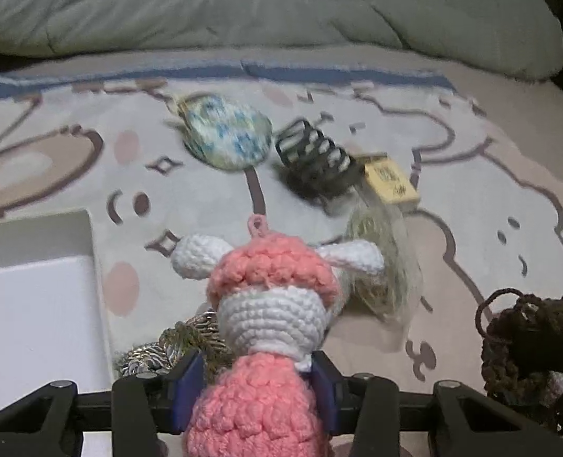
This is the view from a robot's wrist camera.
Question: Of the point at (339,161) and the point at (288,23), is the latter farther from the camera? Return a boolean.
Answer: True

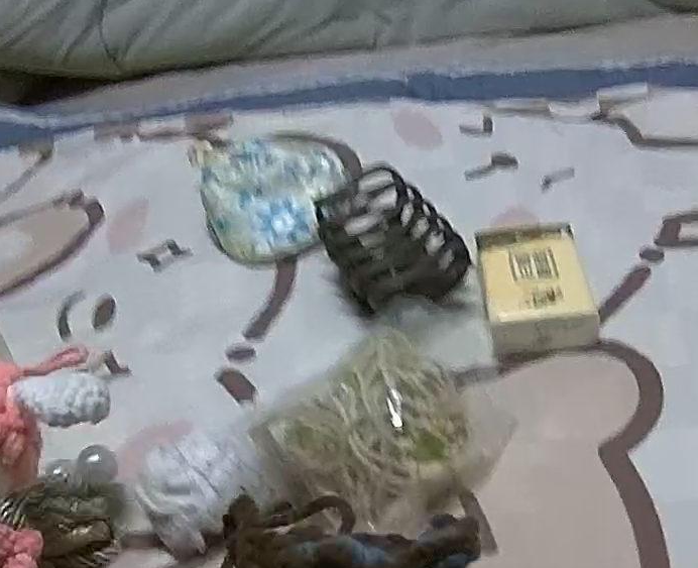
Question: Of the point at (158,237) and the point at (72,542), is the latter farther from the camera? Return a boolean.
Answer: False

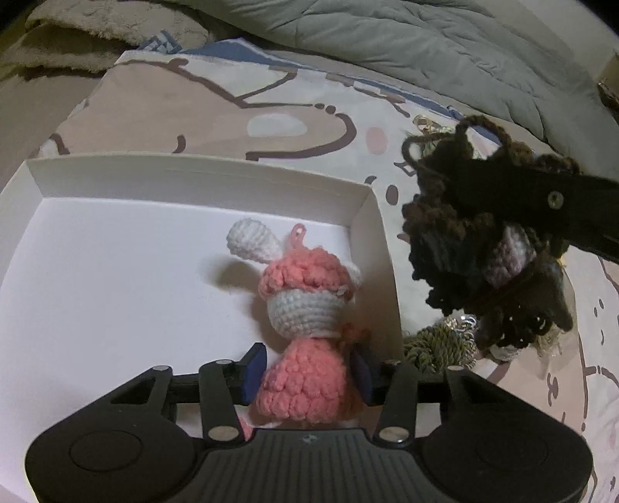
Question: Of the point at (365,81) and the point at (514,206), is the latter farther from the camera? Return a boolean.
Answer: False

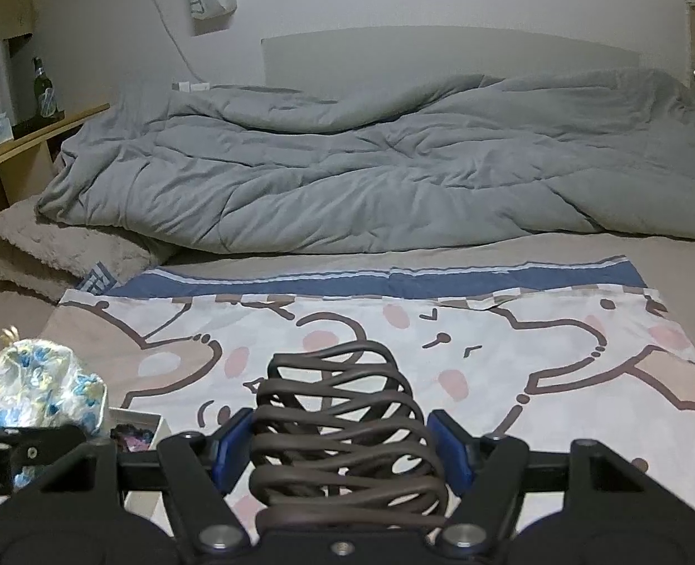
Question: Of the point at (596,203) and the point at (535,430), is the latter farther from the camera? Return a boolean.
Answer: False

